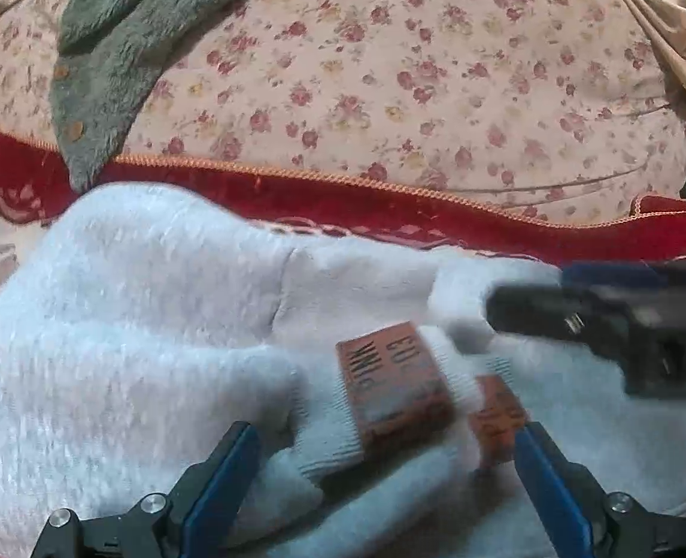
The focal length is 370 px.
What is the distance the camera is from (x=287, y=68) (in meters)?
0.420

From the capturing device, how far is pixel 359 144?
1.426 feet

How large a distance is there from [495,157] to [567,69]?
0.745 feet

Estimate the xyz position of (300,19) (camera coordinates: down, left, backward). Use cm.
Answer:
(-35.0, 6.9, -40.8)

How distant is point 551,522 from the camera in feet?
0.223

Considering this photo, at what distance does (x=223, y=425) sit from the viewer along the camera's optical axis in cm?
11.3

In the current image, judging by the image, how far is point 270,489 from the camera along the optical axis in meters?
0.099

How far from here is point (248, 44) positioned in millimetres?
415

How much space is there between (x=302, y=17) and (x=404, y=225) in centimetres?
32.2

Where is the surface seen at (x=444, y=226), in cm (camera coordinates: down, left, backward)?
(-6.4, -12.0, -43.1)

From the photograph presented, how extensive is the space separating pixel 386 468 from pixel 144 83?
1.706 feet

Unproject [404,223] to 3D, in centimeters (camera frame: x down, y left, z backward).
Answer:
(-6.6, -7.1, -43.1)

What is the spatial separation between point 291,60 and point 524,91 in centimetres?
32.6

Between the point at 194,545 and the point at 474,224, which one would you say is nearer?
the point at 194,545

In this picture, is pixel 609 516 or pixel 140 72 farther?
pixel 140 72

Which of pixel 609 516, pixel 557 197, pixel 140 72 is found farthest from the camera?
pixel 557 197

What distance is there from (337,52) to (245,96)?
5.06 inches

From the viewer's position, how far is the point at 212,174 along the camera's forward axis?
0.425 meters

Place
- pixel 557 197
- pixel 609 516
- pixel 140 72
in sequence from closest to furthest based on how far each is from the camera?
pixel 609 516 < pixel 140 72 < pixel 557 197

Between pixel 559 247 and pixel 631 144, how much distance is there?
266 mm

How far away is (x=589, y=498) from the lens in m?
0.061

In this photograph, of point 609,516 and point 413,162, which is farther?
point 413,162

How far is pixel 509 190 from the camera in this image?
0.451m
